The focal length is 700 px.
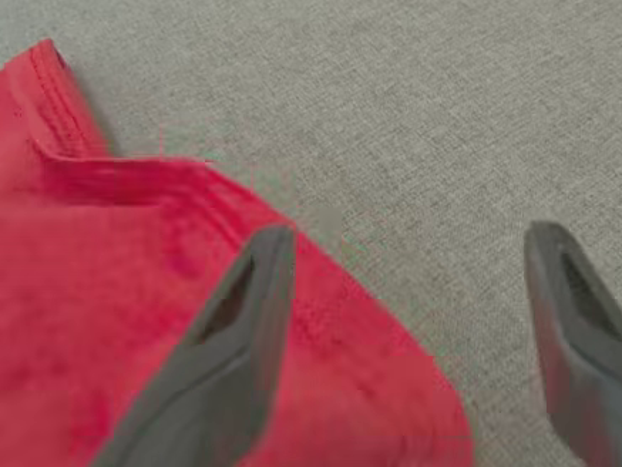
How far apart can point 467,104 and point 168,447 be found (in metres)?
0.172

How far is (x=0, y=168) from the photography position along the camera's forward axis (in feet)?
0.743

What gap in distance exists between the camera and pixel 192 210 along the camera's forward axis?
20.3cm

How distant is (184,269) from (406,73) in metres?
0.105

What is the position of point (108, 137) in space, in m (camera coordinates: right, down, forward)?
(-0.070, -0.034, 0.260)

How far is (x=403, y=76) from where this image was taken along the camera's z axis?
9.41 inches

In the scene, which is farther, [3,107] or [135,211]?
[3,107]

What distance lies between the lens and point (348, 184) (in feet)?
0.707

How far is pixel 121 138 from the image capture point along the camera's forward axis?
25.8 cm

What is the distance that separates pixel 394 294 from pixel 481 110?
0.236 feet

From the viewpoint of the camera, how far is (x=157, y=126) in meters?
0.257

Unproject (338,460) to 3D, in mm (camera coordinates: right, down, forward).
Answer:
(6, 50, 153)

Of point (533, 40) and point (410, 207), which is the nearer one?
point (410, 207)

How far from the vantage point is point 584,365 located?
0.256ft

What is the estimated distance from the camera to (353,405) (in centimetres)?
15.9

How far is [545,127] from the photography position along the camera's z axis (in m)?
0.208

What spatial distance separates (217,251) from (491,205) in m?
0.078

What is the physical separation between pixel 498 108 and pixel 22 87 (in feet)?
0.536

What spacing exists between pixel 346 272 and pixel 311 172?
0.049 m

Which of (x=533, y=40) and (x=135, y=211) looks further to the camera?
(x=533, y=40)

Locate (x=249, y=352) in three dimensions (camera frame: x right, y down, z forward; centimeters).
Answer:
(-0.7, 1.5, 8.9)
